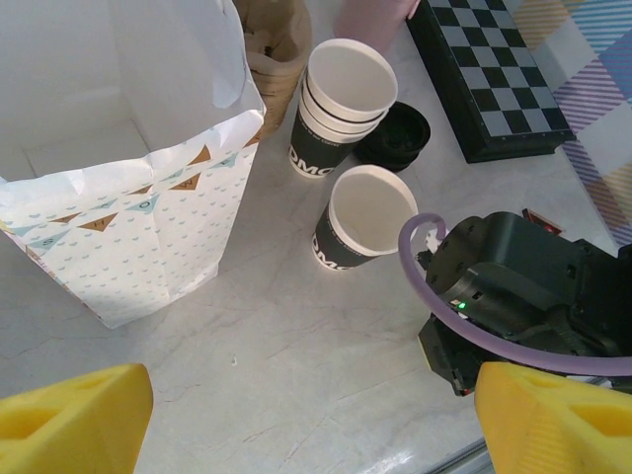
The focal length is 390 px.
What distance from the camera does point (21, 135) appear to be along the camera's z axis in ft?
1.25

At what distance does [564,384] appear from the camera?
0.253ft

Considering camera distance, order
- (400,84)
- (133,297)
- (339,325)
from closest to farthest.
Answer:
1. (133,297)
2. (339,325)
3. (400,84)

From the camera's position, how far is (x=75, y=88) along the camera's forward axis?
0.37 meters

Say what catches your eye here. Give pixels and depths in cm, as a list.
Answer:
- takeout coffee cup (365, 212): 37.6 cm
- white paper bag (128, 227): 19.5 cm

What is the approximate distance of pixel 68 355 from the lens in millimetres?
342

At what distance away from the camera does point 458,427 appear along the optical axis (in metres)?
0.42

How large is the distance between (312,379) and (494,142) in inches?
15.67

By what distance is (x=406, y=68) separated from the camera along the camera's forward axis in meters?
0.60

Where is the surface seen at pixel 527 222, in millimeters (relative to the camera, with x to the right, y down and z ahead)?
(119, -9, 211)

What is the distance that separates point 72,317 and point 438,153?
48.9 cm

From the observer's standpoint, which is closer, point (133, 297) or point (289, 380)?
point (133, 297)

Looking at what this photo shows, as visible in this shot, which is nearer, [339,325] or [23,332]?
[23,332]

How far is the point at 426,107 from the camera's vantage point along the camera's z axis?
0.58 m

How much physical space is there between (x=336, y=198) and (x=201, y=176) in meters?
0.19

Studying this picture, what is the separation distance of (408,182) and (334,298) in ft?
0.64

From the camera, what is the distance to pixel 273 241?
43.5cm

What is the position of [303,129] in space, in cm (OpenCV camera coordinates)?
(-0.7, -11.2, 40.0)
